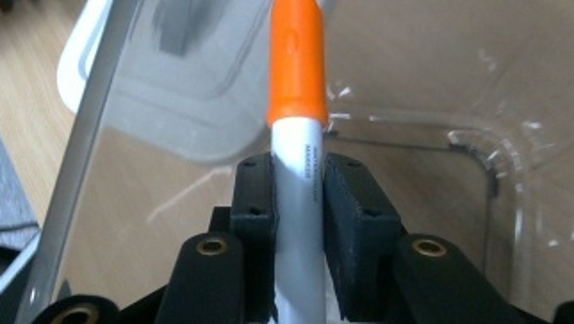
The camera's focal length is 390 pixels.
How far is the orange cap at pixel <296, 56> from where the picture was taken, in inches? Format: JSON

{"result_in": 3.9}

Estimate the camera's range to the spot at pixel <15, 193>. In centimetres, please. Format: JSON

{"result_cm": 103.1}

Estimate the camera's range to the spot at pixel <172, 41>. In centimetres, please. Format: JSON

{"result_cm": 25.2}

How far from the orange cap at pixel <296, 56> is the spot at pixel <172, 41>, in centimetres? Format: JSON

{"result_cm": 17.9}

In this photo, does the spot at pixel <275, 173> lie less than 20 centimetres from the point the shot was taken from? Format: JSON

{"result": true}

